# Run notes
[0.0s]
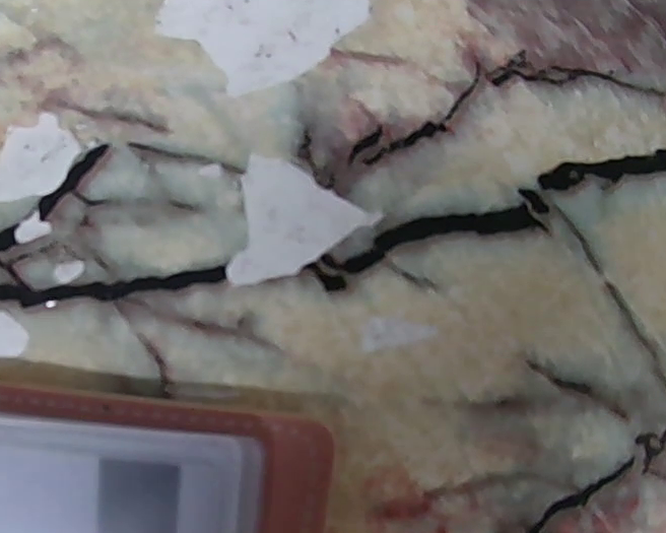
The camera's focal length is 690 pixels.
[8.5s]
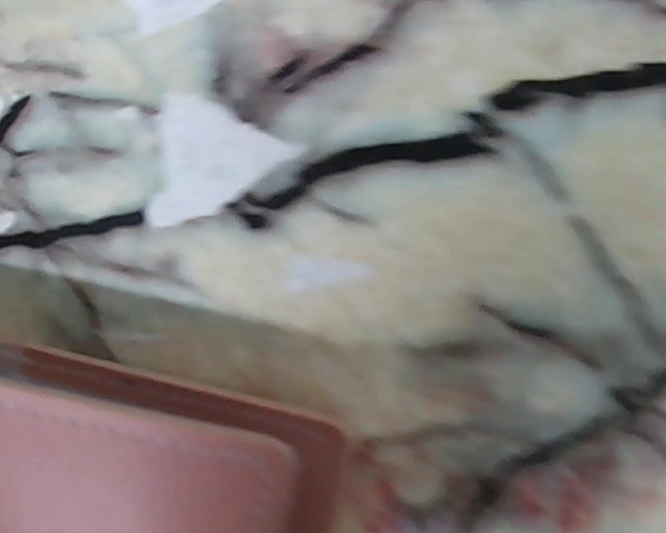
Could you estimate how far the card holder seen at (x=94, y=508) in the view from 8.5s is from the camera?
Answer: Roughly 97 mm.
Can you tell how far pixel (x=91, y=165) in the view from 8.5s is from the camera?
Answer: Roughly 113 mm.
